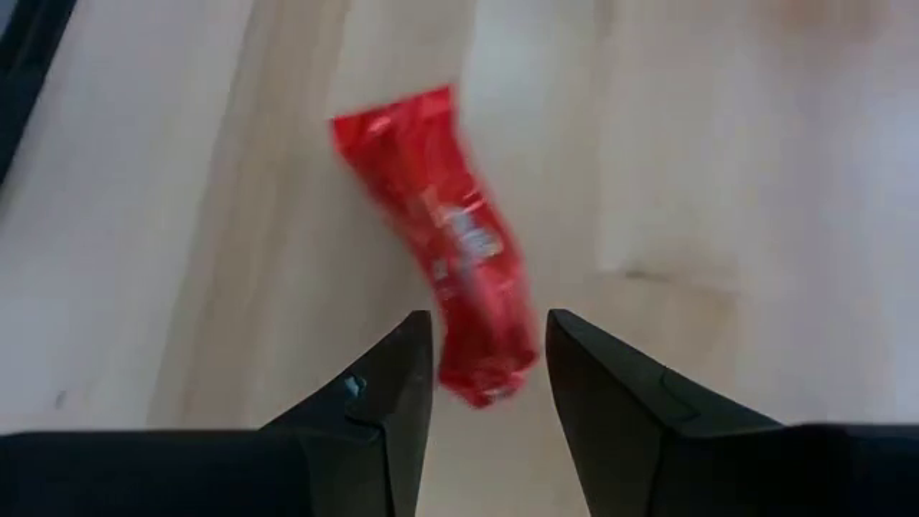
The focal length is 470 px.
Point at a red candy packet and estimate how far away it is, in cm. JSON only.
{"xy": [397, 144], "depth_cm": 12.8}
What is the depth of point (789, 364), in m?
0.129
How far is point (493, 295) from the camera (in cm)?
11.7
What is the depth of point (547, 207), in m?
0.140
